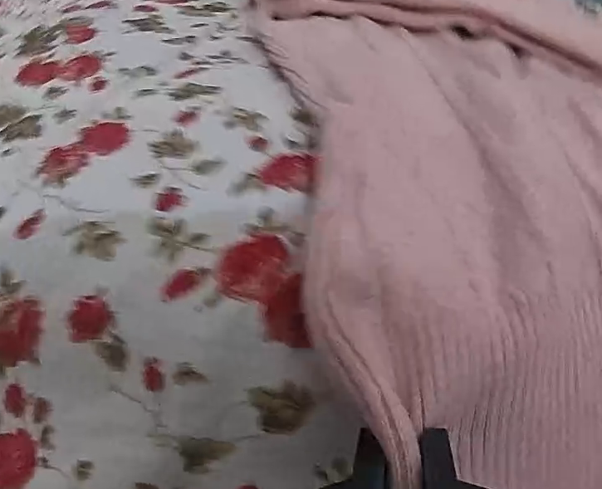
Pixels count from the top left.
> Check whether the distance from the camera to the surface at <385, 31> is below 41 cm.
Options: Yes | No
Yes
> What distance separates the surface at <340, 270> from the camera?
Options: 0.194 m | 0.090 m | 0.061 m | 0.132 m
0.132 m
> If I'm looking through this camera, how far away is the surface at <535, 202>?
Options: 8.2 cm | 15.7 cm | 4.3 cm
15.7 cm
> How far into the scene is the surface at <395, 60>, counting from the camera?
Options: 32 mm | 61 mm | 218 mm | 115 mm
218 mm
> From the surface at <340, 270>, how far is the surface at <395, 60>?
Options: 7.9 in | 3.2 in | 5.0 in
5.0 in
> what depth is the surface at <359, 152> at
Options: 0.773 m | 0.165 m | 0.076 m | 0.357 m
0.165 m
